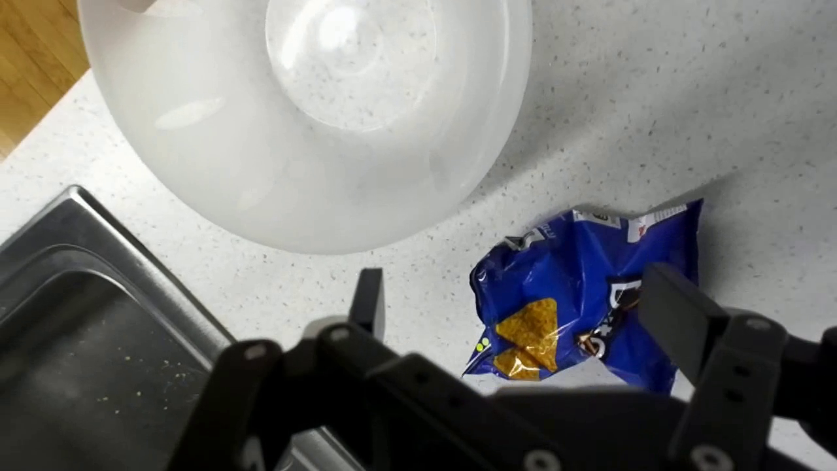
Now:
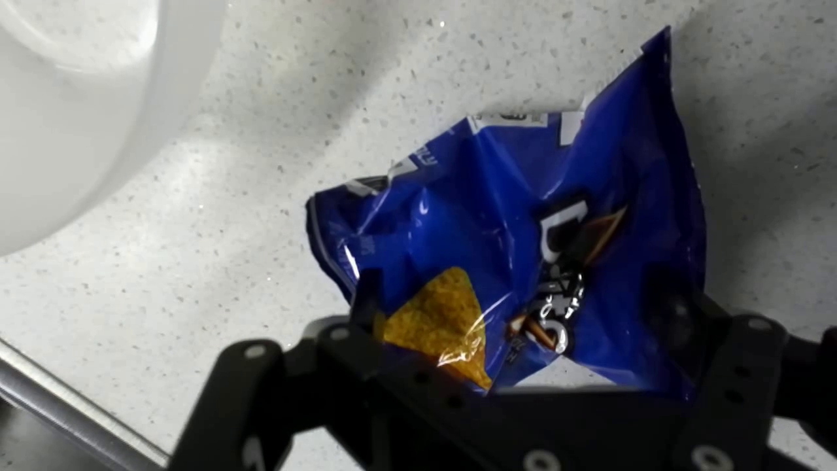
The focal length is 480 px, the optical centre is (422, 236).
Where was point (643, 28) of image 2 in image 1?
[684, 182]
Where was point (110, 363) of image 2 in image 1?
[263, 310]
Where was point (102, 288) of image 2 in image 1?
[279, 259]
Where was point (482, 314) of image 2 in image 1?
[559, 327]
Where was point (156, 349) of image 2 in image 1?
[303, 307]
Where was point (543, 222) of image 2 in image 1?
[613, 285]
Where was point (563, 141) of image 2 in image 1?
[629, 239]
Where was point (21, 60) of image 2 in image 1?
[297, 114]
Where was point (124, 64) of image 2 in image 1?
[357, 127]
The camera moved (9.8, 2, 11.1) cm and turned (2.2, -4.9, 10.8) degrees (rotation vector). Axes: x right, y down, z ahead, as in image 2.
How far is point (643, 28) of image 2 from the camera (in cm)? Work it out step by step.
Match in image 1: (684, 182)
Lens distortion: small
With the camera's turn undone = (684, 182) rotated by (-2.2, 4.9, -10.8) degrees = (724, 144)
Parallax in y = 144 − 28 = 116 px
Pixels from centre = 144 − 236 = -92 px
Depth = (focal length × move down − pixels from centre × move ahead) ÷ parallax = (480 × 2 − (-92) × 11.1) ÷ 116 = (960 − (-1021.2)) ÷ 116 = 1981.2 ÷ 116 = 17.1 cm
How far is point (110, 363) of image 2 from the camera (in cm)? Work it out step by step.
Match in image 1: (263, 310)
Lens distortion: small
With the camera's turn undone = (263, 310) rotated by (-2.2, 4.9, -10.8) degrees = (324, 351)
Parallax in x = 324 − 110 = 214 px
Pixels from centre = 324 − 422 = -98 px
Depth = (focal length × move right − pixels from centre × move ahead) ÷ parallax = (480 × 9.8 − (-98) × 11.1) ÷ 214 = (4704 − (-1087.8)) ÷ 214 = 5791.8 ÷ 214 = 27.1 cm
